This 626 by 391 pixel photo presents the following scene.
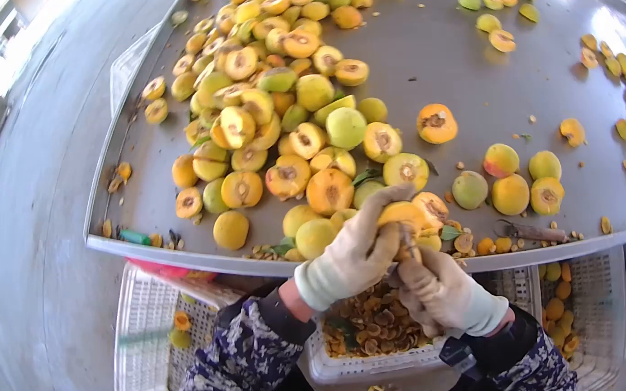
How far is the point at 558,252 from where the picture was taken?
32.4 cm

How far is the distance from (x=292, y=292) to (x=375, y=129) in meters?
0.275

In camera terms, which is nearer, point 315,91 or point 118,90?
point 315,91

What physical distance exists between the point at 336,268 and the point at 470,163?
0.308 metres

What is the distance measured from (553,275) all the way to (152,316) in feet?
4.207

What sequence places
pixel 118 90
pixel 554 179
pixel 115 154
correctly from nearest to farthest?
1. pixel 554 179
2. pixel 115 154
3. pixel 118 90

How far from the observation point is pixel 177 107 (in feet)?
1.947

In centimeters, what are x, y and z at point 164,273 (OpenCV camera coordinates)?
(-33.9, 17.7, 54.9)

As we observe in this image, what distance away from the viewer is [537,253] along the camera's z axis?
12.42 inches

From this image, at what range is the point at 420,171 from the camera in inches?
15.39

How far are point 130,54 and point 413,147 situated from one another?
4.482 ft

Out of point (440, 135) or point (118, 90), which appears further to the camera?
point (118, 90)

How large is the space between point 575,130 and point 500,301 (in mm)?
415

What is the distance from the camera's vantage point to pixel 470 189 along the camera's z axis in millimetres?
371

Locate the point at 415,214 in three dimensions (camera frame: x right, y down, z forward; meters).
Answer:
(0.106, 0.021, 0.276)

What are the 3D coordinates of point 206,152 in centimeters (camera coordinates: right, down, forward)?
(-18.6, -7.2, 45.6)

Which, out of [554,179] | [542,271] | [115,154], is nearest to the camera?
[554,179]

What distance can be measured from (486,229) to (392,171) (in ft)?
0.595

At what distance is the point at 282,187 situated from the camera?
42.4cm

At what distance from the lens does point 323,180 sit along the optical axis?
41.0 centimetres

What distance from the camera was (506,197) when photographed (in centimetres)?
35.0

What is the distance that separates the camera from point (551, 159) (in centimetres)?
35.5

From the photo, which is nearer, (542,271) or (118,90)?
(542,271)
